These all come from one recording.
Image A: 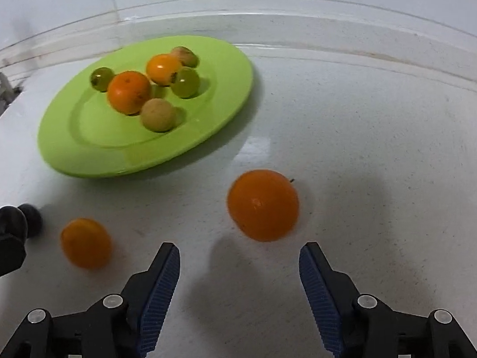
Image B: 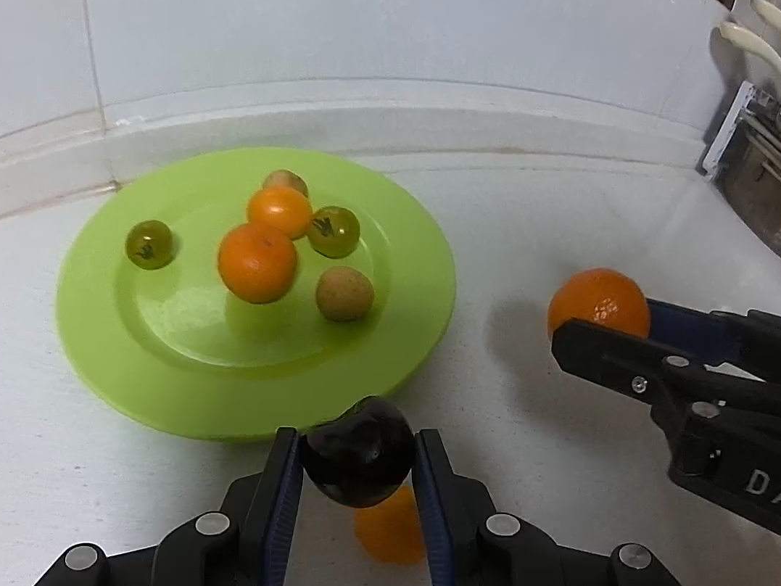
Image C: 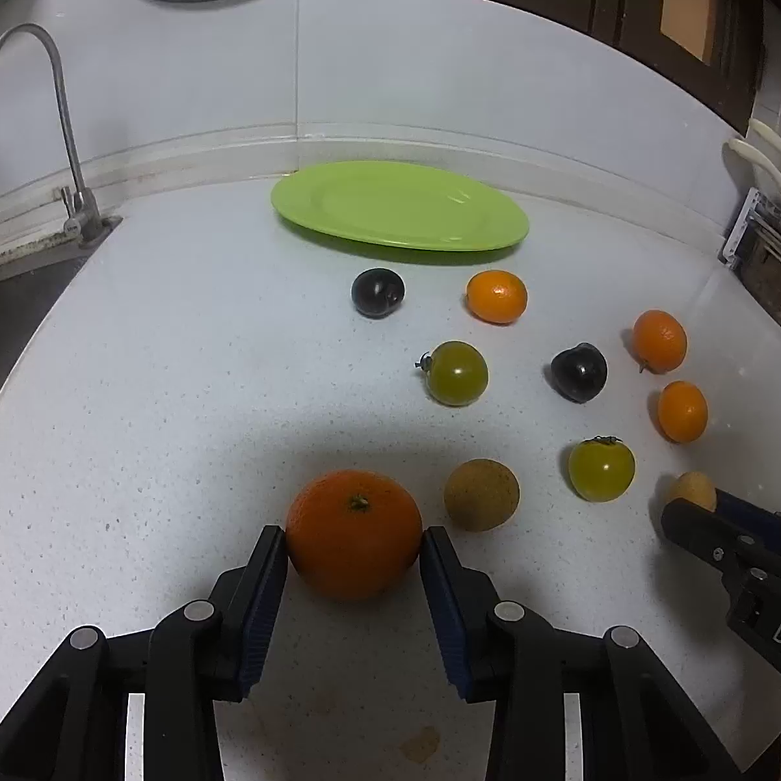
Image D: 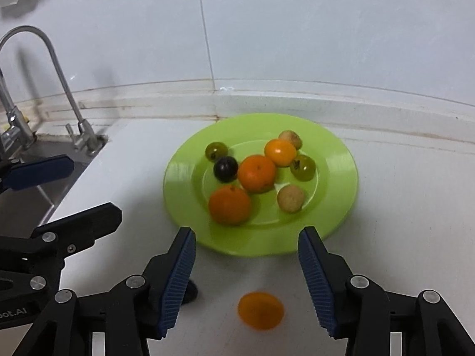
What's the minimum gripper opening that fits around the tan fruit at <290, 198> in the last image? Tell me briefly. That'd be about 29 millimeters.
